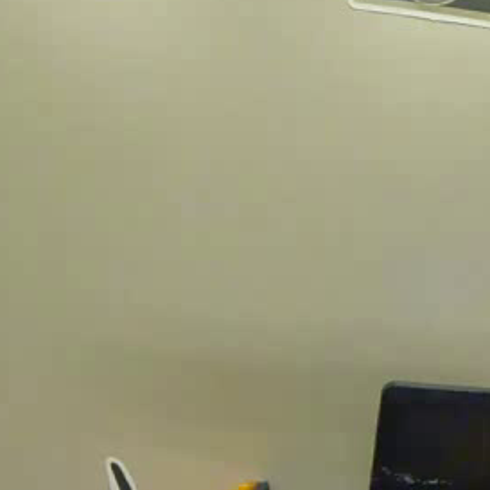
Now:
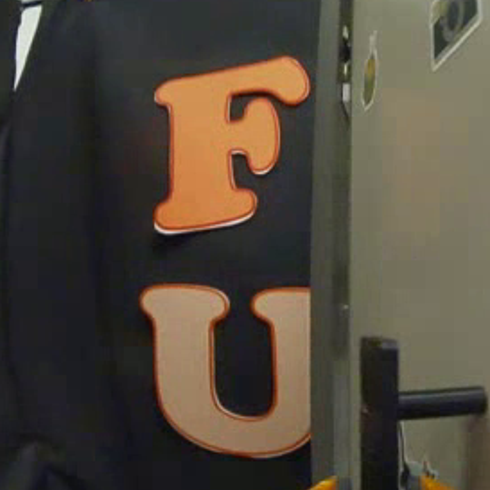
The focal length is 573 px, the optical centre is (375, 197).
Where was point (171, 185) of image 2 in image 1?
hidden
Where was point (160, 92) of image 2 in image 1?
out of view
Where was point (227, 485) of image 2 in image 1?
hidden
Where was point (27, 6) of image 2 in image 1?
out of view
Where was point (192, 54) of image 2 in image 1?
out of view
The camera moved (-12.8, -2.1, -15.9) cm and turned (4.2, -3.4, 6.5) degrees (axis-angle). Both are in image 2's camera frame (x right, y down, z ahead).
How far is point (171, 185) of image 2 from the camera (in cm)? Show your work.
In image 1: hidden, so can't triangulate
Depth ≈ 89.2 cm
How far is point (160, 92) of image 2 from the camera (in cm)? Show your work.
In image 1: out of view, so can't triangulate
Depth ≈ 91.5 cm
